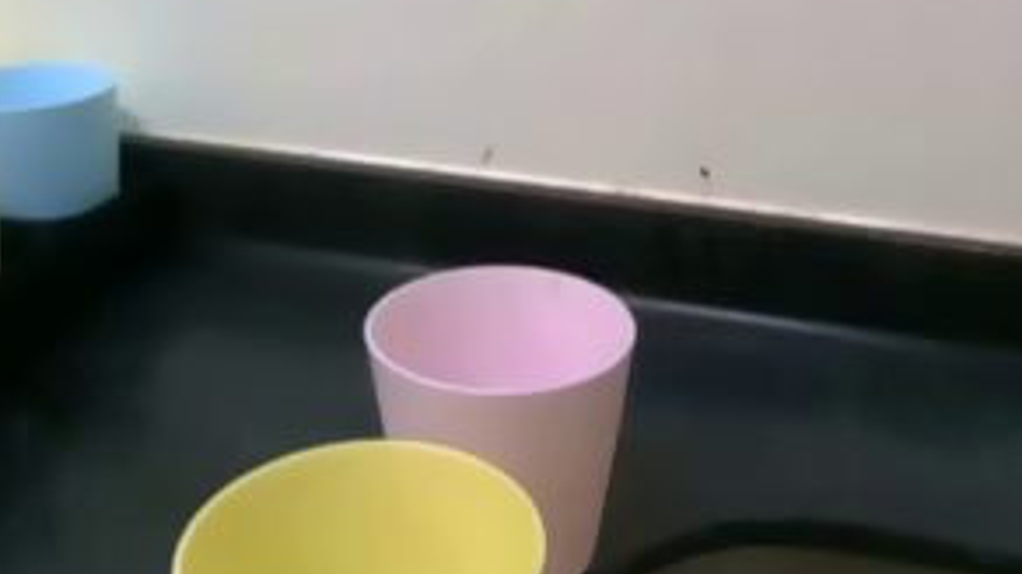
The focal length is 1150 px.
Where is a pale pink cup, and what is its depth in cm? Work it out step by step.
Location: (498, 337)
Edges: (380, 403), (614, 446)
Span in the image = √((614 − 380)² + (446 − 403)²) = 238 px
Real span ≈ 6.6 cm
Depth = focal length × real span / span in the image = 1150 × 6.6 / 238 = 31.9 cm
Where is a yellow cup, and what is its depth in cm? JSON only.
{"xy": [358, 558], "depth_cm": 27.2}
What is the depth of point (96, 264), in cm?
49.7
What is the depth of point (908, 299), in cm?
48.4
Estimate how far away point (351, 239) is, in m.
0.542
